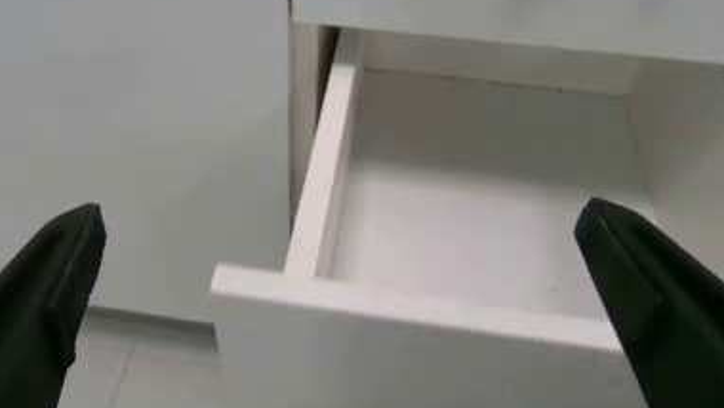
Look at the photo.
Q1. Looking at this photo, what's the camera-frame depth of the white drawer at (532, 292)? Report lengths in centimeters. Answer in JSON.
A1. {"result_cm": 53.3}

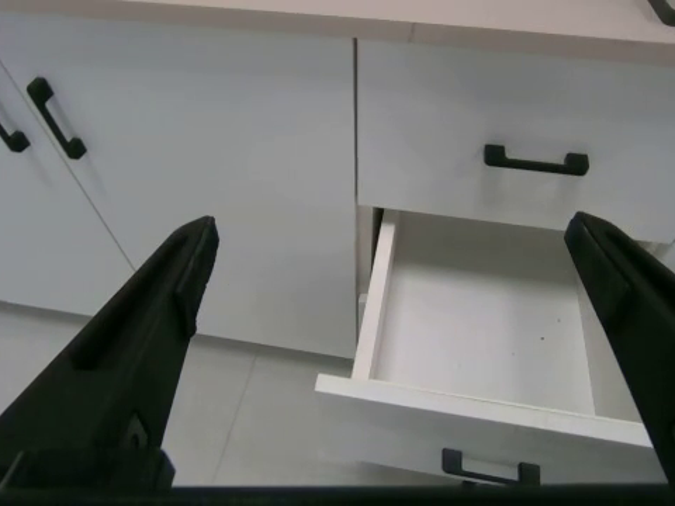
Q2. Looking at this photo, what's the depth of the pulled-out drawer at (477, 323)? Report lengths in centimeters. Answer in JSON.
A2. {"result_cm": 66.6}

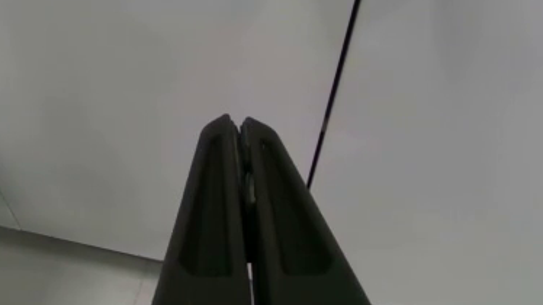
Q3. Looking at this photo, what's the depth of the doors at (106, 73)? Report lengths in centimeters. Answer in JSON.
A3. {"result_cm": 39.6}

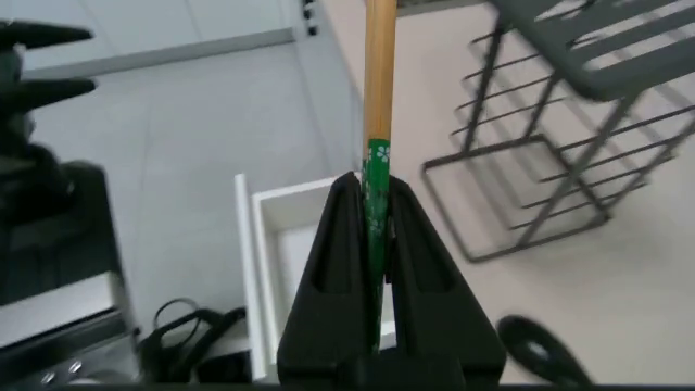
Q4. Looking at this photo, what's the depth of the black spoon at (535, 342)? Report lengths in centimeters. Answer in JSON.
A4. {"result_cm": 26.6}

